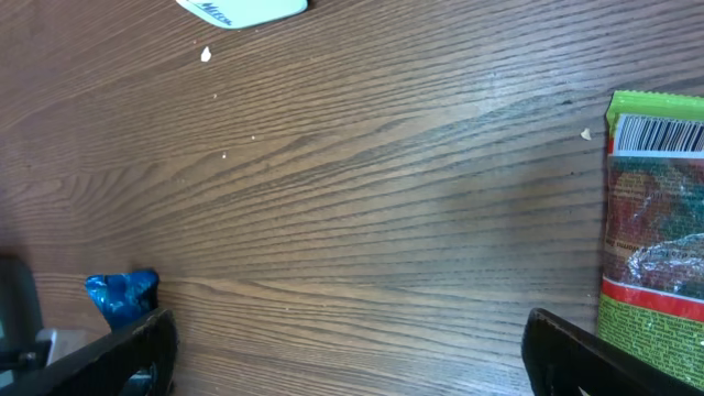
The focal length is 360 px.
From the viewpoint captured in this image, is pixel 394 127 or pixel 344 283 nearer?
pixel 394 127

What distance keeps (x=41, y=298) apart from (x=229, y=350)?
1.165 feet

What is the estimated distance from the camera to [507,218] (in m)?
0.223

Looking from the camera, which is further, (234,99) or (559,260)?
(234,99)

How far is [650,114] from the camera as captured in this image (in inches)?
7.09

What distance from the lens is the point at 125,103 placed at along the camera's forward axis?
365mm

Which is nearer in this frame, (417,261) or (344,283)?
(417,261)

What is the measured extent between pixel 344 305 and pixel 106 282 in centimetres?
24.6

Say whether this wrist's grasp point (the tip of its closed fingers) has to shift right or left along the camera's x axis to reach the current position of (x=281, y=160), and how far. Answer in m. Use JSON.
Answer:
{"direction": "left", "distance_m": 0.055}

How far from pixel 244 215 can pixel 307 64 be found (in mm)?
139

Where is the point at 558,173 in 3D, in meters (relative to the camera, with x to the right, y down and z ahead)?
(0.122, -0.013, 0.207)

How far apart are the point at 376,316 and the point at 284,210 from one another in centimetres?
11.2

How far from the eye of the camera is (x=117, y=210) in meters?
0.396

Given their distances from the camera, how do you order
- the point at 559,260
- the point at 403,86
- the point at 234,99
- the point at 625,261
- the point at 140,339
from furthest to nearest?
1. the point at 234,99
2. the point at 403,86
3. the point at 559,260
4. the point at 625,261
5. the point at 140,339

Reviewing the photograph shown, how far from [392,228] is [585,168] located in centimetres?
12.4

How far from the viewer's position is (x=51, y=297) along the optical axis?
1.605 feet

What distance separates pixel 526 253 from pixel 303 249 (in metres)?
0.165

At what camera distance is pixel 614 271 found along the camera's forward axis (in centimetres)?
18.9

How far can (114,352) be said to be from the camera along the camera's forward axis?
2.79 inches

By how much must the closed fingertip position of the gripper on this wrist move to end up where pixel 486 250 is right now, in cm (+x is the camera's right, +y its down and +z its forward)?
(9.0, 0.0, 13.6)

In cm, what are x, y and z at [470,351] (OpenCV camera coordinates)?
(8.4, 10.7, 24.5)

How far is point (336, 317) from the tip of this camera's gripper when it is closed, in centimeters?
20.4

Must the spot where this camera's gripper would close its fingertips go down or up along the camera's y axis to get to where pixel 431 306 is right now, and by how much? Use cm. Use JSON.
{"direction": "down", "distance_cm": 4.3}

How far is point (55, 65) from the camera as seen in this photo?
1.346ft

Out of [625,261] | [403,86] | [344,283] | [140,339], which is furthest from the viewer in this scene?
[344,283]

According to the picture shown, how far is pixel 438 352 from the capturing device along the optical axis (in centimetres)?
25.5

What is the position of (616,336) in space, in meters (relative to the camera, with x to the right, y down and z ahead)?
(0.144, 0.075, 0.190)
